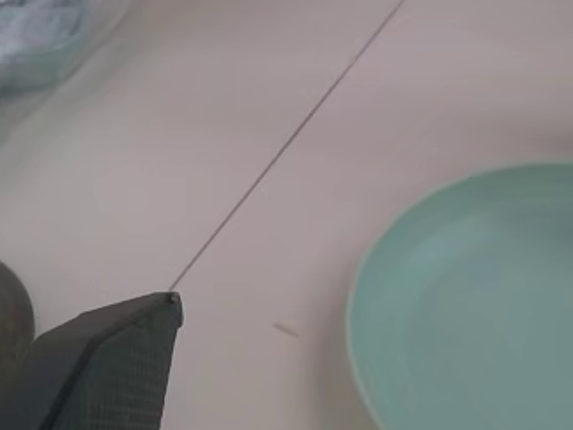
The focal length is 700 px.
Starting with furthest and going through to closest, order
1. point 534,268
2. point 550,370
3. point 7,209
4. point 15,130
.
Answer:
point 15,130 > point 7,209 > point 534,268 > point 550,370

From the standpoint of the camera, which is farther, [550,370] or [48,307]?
[48,307]

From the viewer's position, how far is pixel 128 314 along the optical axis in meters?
0.088

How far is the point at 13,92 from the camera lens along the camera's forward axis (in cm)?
46.3

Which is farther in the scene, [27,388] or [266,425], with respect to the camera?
[266,425]

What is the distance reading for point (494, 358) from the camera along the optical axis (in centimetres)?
27.1

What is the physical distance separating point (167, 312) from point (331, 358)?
0.639 ft

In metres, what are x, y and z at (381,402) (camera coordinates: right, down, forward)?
(0.035, 0.070, 0.254)

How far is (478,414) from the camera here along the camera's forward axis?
25.0 cm

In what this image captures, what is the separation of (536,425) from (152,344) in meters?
0.198

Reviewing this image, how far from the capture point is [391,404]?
253 millimetres

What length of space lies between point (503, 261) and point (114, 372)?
0.256m

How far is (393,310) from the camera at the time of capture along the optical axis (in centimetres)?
28.8

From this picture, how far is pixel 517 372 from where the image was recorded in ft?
0.868

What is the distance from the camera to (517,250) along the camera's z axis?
1.015ft

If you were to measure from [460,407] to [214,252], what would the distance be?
14.4 centimetres

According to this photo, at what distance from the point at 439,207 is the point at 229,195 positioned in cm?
11.3

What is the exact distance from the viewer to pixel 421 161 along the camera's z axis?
0.375 meters

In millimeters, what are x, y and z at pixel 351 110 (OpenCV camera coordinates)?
(39, -62, 420)

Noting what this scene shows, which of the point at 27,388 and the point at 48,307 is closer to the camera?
the point at 27,388

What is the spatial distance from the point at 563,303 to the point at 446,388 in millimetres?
69

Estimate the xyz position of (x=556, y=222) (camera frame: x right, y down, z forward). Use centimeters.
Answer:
(12.6, 0.3, 31.7)

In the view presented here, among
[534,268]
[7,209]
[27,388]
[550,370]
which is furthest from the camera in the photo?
[7,209]
